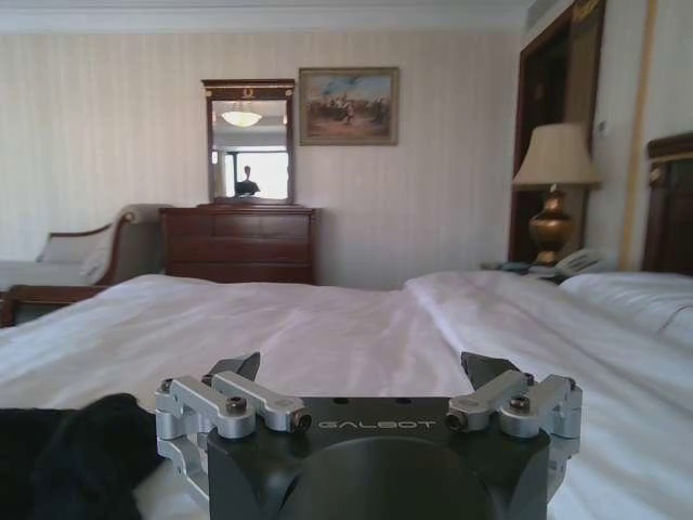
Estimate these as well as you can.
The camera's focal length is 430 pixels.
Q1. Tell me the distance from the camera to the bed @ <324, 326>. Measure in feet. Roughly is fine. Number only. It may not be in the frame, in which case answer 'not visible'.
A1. 3

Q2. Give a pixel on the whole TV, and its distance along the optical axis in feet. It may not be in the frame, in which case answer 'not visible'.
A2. not visible

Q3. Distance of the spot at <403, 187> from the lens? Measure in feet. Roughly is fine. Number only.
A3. 11

